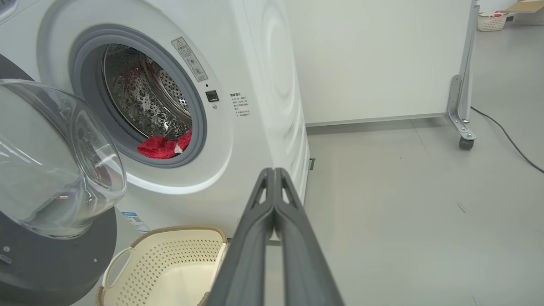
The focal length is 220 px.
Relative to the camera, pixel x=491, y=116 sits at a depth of 93 cm.
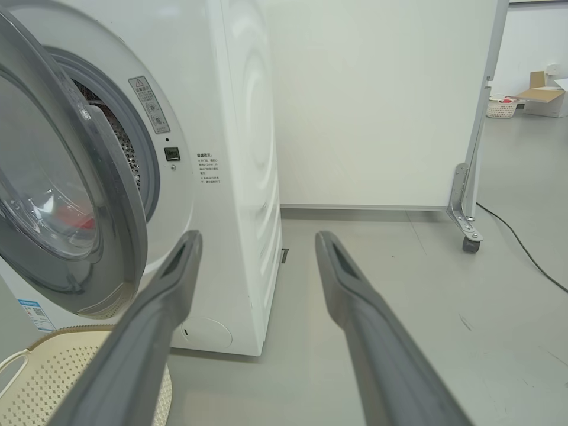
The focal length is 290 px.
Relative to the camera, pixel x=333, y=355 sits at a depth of 60 cm.
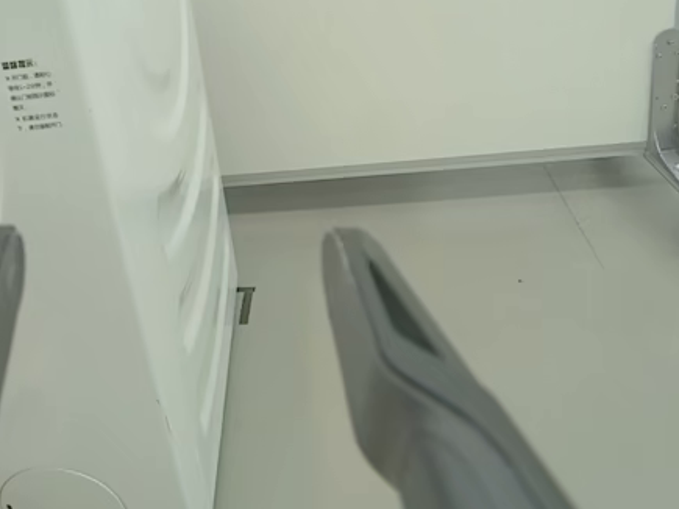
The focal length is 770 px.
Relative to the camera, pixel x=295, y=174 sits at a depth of 109 cm.
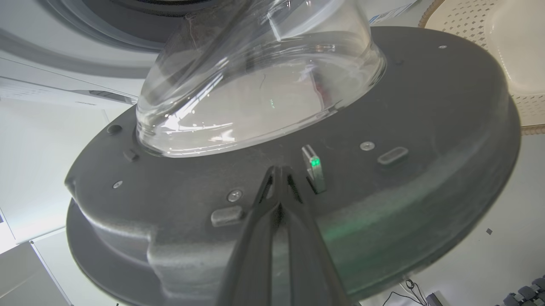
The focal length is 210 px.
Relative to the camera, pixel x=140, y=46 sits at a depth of 29 cm.
